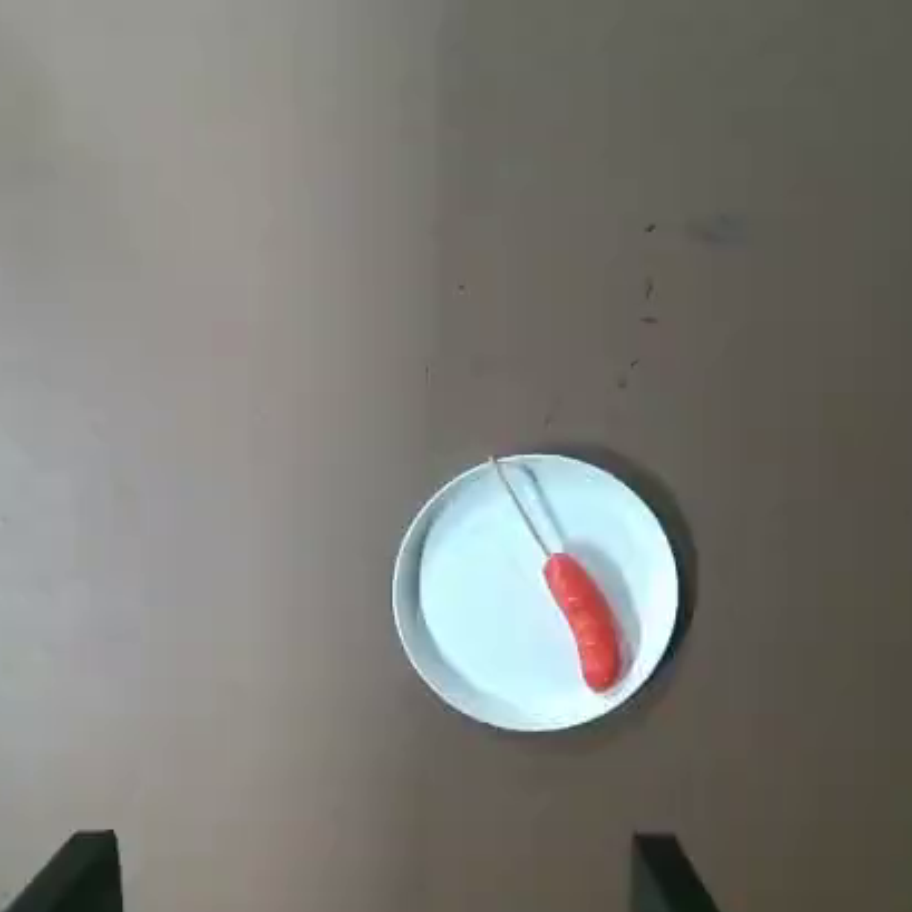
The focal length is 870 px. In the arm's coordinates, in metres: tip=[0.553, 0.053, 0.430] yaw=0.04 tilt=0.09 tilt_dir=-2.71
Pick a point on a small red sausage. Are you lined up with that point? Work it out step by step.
Small red sausage: at (571, 585)
Going straight down, the gripper lands at: (470, 527)
Error right in the picture ≈ 0.065 m
Error up in the picture ≈ -0.034 m
Picture right, in the arm's axes = (cos(yaw), sin(yaw)) = (cos(0.04), sin(0.04)) = (0.999, 0.040)
Picture up, in the arm's axes = (-sin(yaw), cos(yaw)) = (-0.040, 0.999)
Move = error right × picture right + error up × picture up = 0.065 × (0.999, 0.040) + (-0.034) × (-0.040, 0.999) = (0.066, -0.031) m
Target = tip + move = (0.553, 0.053) + (0.066, -0.031) = (0.619, 0.022) m
Distance to move = √(0.066² + (-0.031)²) = 0.073 m
Lined up (within 0.02 m)? 0.073 ≥ 0.02, so no
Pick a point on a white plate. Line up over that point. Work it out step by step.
White plate: at (482, 629)
Going straight down, the gripper lands at: (470, 527)
Error right in the picture ≈ 0.008 m
Error up in the picture ≈ -0.069 m
Picture right, in the arm's axes = (cos(yaw), sin(yaw)) = (cos(0.04), sin(0.04)) = (0.999, 0.040)
Picture up, in the arm's axes = (-sin(yaw), cos(yaw)) = (-0.040, 0.999)
Move = error right × picture right + error up × picture up = 0.008 × (0.999, 0.040) + (-0.069) × (-0.040, 0.999) = (0.011, -0.069) m
Target = tip + move = (0.553, 0.053) + (0.011, -0.069) = (0.564, -0.016) m
Distance to move = √(0.011² + (-0.069)²) = 0.070 m
Lined up already (within 0.02 m)? 0.070 ≥ 0.02, so no
